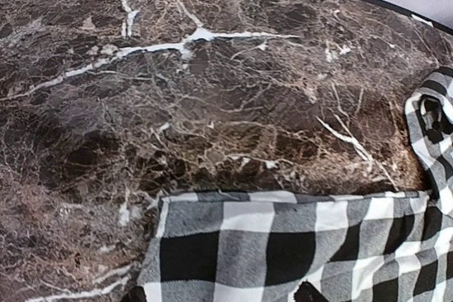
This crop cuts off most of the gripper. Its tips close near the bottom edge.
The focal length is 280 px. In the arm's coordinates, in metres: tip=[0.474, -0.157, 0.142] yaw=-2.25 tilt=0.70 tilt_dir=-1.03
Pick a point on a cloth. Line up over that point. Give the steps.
Cloth: at (398, 259)
Spot straight below the gripper: (184, 260)
Gap right in the image ≈ 0.222 m
Gap up in the image ≈ -0.030 m
Image right, in the arm's axes = (cos(yaw), sin(yaw)) = (cos(-2.25), sin(-2.25)) = (-0.628, -0.778)
Image up, in the arm's axes = (-sin(yaw), cos(yaw)) = (0.778, -0.628)
Move = gap right × image right + gap up × image up = 0.222 × (-0.628, -0.778) + (-0.030) × (0.778, -0.628) = (-0.163, -0.154) m
Goal = tip + move = (0.474, -0.157) + (-0.163, -0.154) = (0.311, -0.311) m
Length of the move = √((-0.163)² + (-0.154)²) = 0.224 m
Lined up to begin with (within 0.02 m)? 0.224 ≥ 0.02, so no
